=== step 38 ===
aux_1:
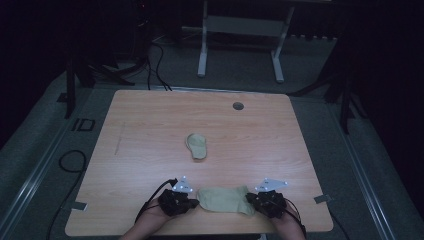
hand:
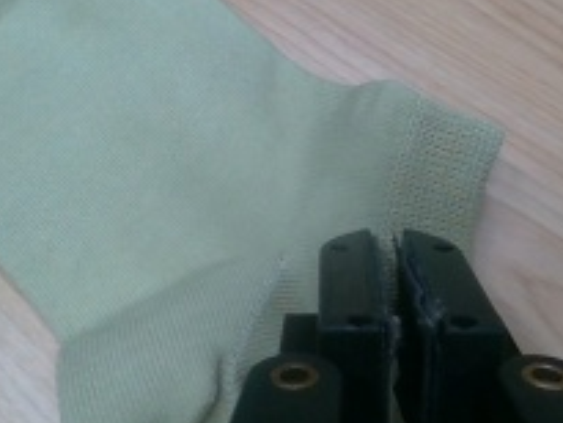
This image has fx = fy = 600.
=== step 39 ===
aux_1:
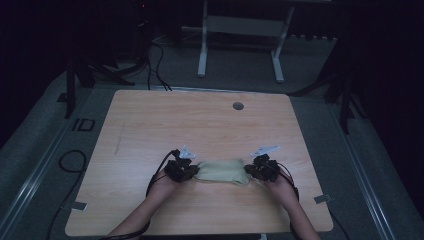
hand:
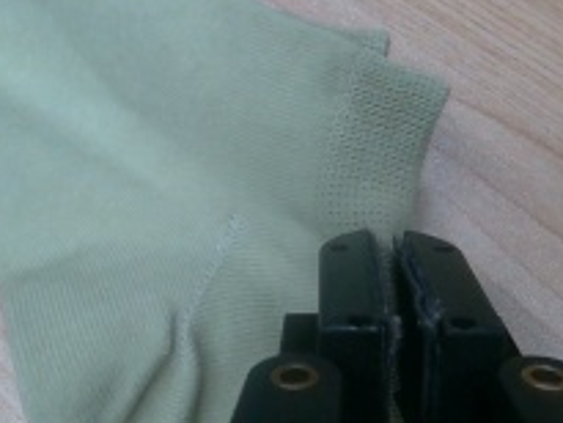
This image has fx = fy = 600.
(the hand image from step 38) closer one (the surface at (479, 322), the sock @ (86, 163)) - The surface at (479, 322).
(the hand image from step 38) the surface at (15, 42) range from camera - 15.1 centimeters.
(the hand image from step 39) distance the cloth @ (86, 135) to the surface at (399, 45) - 7.2 centimeters.
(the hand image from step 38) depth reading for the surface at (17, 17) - 15.5 centimeters.
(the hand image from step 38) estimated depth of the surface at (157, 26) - 14.9 centimeters.
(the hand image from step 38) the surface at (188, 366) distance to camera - 9.6 centimeters.
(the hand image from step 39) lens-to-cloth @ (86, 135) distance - 12.3 centimeters.
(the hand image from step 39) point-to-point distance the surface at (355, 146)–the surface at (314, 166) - 0.8 centimeters.
